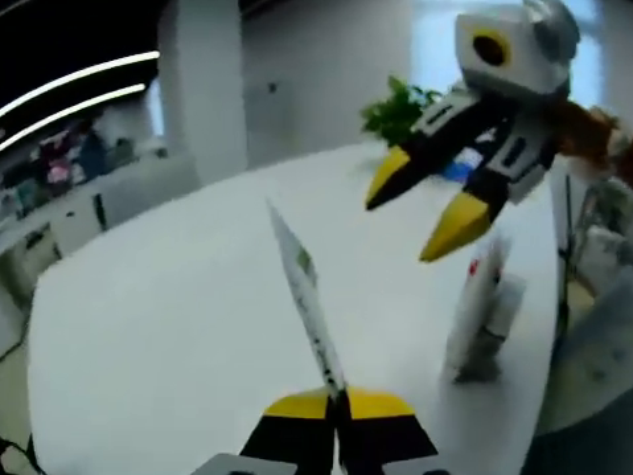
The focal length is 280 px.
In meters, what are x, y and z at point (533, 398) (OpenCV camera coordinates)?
(0.256, 0.182, 0.214)

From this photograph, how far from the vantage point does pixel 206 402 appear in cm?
26.7

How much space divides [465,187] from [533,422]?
0.916 ft

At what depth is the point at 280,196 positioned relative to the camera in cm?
86.6

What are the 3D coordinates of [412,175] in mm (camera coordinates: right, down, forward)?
(66, -44, 184)

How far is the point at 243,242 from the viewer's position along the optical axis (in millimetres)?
609

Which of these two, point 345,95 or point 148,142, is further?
point 148,142

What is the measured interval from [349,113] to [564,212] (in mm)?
2135

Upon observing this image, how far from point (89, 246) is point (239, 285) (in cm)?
67.5

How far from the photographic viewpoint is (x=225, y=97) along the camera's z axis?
2.470 meters

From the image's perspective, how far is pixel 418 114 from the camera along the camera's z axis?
948 millimetres

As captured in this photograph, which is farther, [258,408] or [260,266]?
[260,266]

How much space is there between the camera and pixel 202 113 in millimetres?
2352

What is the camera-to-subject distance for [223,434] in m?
0.231

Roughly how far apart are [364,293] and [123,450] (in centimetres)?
41.2

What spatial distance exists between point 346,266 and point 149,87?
16.332 ft

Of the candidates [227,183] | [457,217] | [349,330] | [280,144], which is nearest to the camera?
[457,217]

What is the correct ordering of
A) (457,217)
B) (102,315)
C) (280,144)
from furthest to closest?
(280,144)
(102,315)
(457,217)

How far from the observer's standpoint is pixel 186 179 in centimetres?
109.4

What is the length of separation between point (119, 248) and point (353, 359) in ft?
2.357

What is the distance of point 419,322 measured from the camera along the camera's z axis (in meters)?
0.358

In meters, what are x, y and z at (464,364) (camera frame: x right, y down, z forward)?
(0.158, 0.132, 0.247)

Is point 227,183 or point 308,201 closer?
point 308,201
